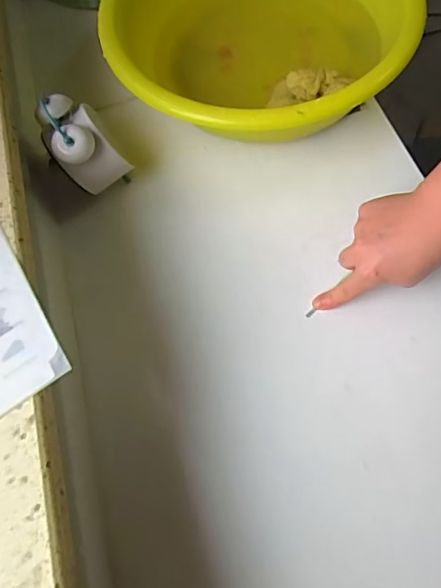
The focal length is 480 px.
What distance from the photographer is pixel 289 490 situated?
1.421 feet

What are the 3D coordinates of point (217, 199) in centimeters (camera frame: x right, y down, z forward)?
(-0.1, -11.0, 53.6)

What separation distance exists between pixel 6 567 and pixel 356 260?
0.30 meters

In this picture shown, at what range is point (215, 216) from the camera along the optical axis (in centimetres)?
53.6

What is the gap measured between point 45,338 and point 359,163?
354 millimetres

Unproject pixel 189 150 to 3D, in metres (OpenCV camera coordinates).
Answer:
(-0.035, -0.168, 0.542)

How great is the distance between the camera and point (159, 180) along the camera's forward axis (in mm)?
545

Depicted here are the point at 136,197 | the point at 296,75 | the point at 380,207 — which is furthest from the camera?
the point at 136,197

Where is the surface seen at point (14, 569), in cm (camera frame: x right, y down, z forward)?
(-10.7, 14.2, 31.3)

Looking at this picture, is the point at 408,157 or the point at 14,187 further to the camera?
the point at 408,157

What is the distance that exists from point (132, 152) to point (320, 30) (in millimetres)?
282

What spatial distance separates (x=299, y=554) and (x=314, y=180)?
34.1 cm

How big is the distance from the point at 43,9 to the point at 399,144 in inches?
21.15

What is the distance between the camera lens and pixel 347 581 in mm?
406

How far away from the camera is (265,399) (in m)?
0.46

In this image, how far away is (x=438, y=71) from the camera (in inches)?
56.66

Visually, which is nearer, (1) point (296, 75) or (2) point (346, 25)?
(1) point (296, 75)

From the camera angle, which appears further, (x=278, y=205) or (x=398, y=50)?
(x=278, y=205)

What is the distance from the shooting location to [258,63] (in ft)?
1.85

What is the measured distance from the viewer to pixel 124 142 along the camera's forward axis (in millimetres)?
552

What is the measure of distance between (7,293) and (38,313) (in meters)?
0.03

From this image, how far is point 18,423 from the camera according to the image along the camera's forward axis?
337mm

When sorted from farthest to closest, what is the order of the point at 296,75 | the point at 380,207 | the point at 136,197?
the point at 136,197 → the point at 296,75 → the point at 380,207
